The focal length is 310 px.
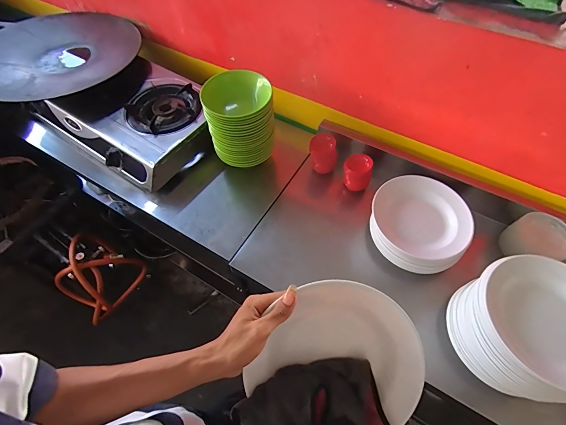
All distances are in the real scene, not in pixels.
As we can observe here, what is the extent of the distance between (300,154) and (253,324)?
2.986 feet

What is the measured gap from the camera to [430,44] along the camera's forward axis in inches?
26.16

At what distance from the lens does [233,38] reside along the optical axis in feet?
3.386

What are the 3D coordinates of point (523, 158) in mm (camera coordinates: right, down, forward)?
(598, -134, 764)

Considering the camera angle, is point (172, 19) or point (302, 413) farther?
point (172, 19)

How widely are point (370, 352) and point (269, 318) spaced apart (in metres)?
0.150

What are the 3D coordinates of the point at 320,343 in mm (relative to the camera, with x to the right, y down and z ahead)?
(50, 173, 405)

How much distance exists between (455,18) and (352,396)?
2.302 feet

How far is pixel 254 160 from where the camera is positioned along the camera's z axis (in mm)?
879

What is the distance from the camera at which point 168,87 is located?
1.020 m

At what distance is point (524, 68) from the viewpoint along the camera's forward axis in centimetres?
62.1

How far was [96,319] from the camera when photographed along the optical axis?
3.638ft

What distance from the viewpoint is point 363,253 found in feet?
2.755

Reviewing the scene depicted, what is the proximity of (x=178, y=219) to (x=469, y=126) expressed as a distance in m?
0.810

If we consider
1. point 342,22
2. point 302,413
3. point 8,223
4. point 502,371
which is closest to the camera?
point 302,413

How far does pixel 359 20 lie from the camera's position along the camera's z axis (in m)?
0.707

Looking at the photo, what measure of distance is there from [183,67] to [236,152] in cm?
51.7

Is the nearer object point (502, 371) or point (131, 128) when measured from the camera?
point (502, 371)

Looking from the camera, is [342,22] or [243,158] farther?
[243,158]

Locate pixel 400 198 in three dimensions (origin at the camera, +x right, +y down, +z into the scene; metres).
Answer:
(0.293, -0.036, 0.768)

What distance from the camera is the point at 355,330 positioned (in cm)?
40.1

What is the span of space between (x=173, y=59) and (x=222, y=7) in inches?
11.07

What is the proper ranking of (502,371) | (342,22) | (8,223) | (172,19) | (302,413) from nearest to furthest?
(302,413) → (502,371) → (342,22) → (8,223) → (172,19)
